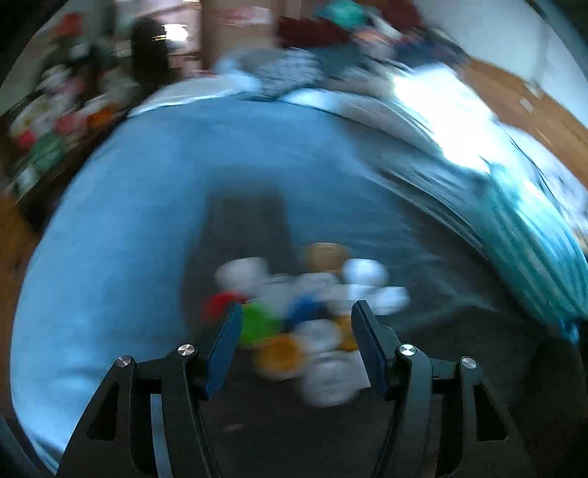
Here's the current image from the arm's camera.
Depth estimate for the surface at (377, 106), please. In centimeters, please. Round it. ~53 cm
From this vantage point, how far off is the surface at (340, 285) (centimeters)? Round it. ~19 cm
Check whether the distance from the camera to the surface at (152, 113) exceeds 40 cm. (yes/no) yes
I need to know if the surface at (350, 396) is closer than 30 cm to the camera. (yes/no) yes
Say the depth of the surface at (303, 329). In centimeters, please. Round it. ~15 cm
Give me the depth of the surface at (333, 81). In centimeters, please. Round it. ~61 cm
